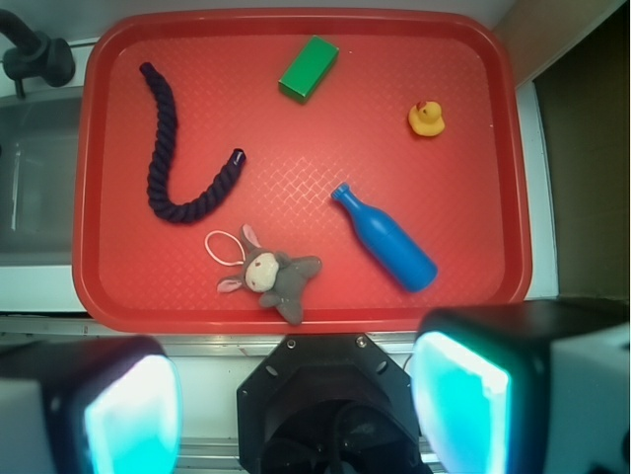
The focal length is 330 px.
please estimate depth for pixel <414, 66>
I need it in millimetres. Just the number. 306
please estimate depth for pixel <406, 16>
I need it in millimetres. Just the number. 297
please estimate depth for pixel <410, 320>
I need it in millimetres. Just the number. 272
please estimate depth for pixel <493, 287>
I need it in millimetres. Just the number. 288
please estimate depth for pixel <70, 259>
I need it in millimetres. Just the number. 292
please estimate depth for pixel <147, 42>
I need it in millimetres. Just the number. 304
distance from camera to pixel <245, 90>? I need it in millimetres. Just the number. 301
